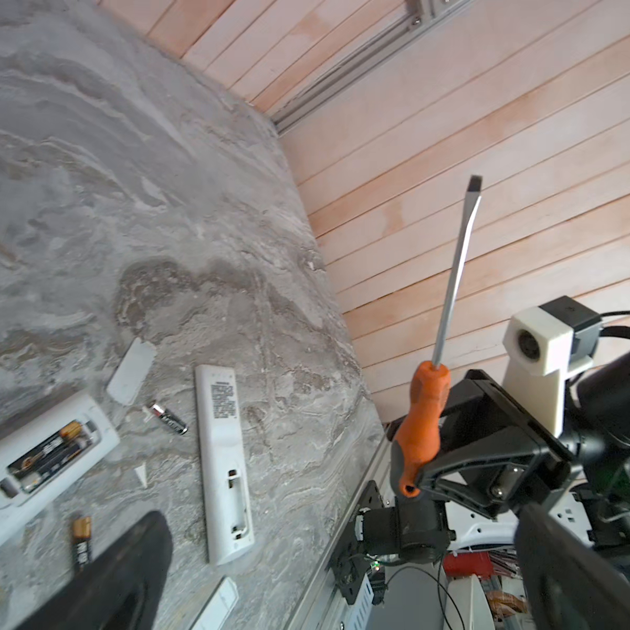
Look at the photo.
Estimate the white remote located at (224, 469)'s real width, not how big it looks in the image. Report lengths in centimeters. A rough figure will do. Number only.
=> 4
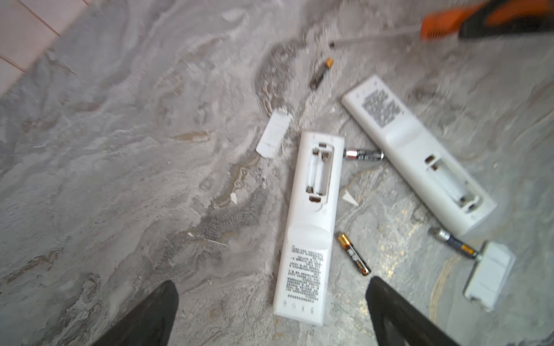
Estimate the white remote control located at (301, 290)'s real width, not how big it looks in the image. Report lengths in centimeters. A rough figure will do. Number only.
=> 5
